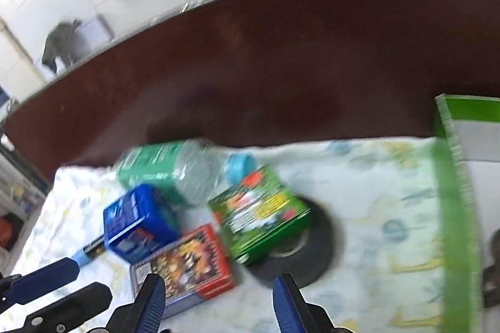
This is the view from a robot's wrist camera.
To move the blue carton at (139, 222) away from the middle of the image, do I slide it right or left?
Left
Would the bottle at (191, 172) have a bigger row number than the black tape roll in an image array where row 0 is the top?
No
A vertical line starts at the photo's centre and slides sideways. To cross the blue carton at (139, 222) before reaching a side edge, which way should it slide, right or left?
Left
If the image were rotated 90 degrees clockwise, would the bottle at (191, 172) be below or above the black tape roll?
Above
On the horizontal interval spanning the centers of the bottle at (191, 172) and the black tape roll, which end, left or right, is the bottle at (191, 172) at?
Left
